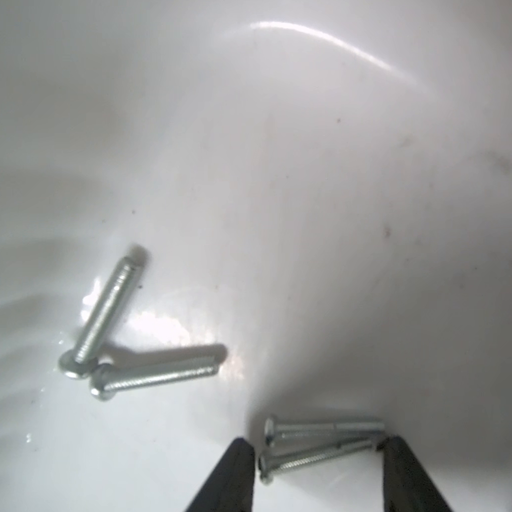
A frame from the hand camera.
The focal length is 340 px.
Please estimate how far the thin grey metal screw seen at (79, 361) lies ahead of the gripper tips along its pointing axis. Approx. 1.0cm.
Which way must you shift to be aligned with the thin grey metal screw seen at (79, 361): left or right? Left.
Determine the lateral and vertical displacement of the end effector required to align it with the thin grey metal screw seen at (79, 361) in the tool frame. Left by 6.2cm; up by 2.4cm.
